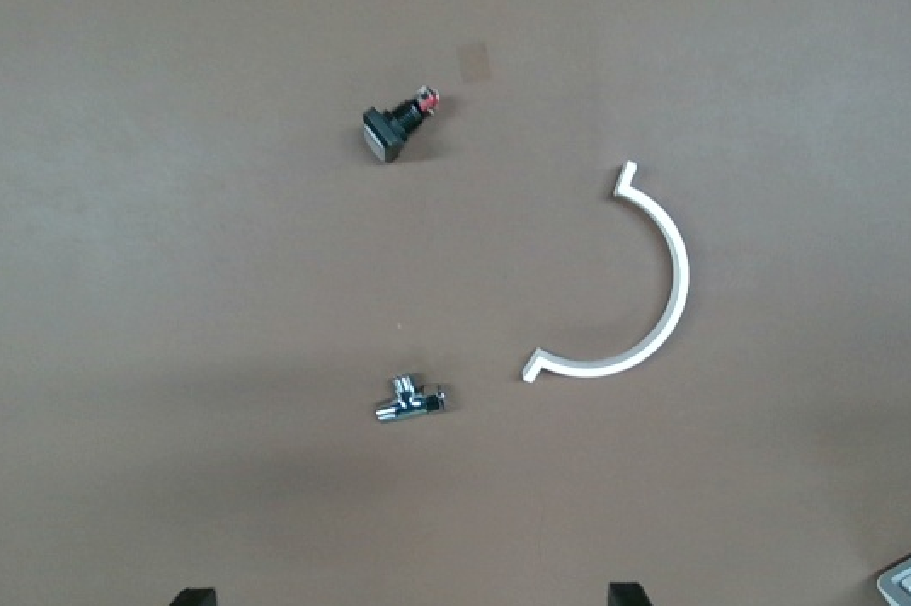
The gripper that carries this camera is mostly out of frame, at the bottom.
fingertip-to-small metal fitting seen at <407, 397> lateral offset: Left by 1.3 inches
